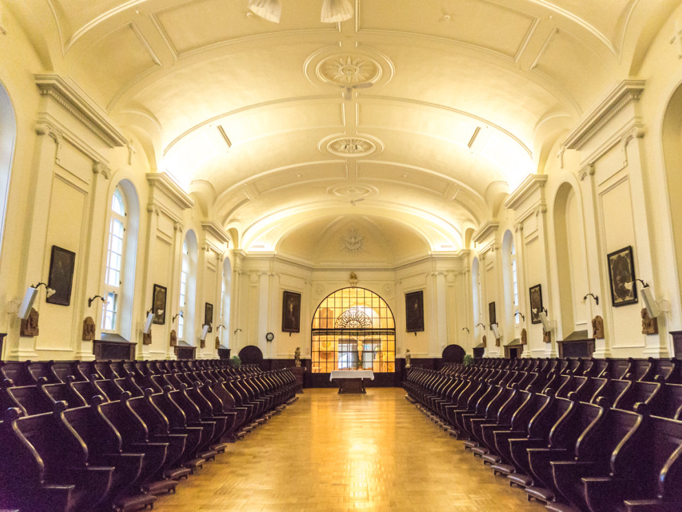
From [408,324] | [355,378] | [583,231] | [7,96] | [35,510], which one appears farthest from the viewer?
[408,324]

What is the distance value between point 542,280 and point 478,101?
15.2 ft

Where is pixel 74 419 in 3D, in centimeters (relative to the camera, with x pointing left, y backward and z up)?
(176, -348, -108)

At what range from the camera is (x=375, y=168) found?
17911 mm

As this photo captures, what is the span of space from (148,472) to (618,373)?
6.54 meters

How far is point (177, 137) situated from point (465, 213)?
11.5 meters

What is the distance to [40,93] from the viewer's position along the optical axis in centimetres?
855

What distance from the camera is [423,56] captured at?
35.9ft

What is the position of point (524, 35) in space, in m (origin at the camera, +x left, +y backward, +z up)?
(-3.41, -9.78, 4.08)

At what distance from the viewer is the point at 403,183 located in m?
18.9

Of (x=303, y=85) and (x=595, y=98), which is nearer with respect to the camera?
(x=595, y=98)

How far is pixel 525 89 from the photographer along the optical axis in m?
11.4

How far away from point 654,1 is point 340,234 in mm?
18609

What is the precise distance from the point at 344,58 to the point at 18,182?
667cm

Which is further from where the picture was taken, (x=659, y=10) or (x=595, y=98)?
(x=595, y=98)

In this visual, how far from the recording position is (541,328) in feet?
43.1

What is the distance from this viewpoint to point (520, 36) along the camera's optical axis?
9.85m

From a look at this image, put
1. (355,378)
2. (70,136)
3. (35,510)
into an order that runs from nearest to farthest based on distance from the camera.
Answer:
(35,510)
(70,136)
(355,378)

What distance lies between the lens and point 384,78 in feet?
38.9

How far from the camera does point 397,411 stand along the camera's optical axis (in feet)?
40.9

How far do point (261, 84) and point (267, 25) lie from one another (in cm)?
212

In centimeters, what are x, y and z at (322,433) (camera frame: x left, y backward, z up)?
(31, -861, -290)

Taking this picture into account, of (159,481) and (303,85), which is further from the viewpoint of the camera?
(303,85)
